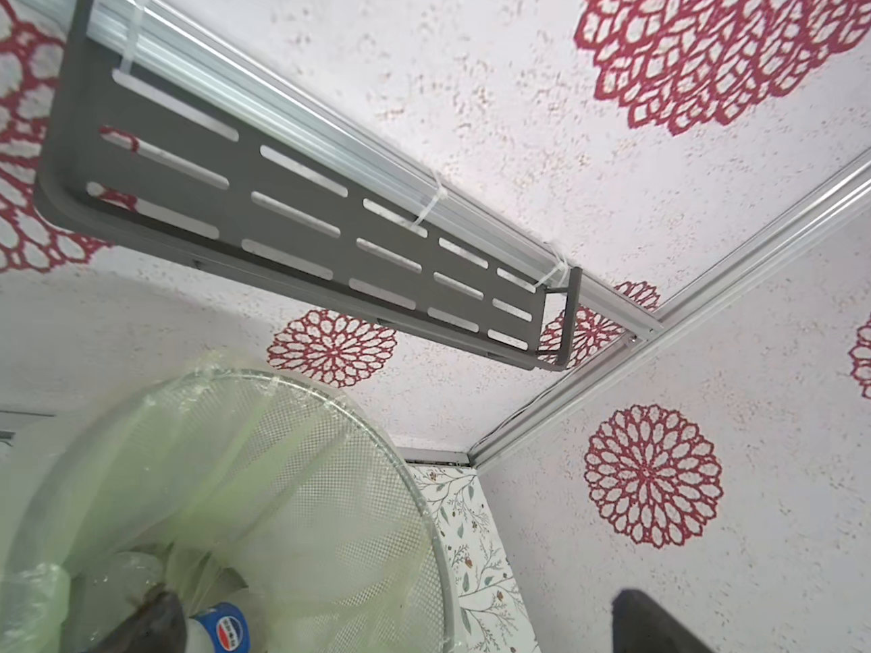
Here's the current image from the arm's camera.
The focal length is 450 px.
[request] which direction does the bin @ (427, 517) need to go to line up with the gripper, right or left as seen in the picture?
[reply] left
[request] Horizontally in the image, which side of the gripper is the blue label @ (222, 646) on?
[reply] left
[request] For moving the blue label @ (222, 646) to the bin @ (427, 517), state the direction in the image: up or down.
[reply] up
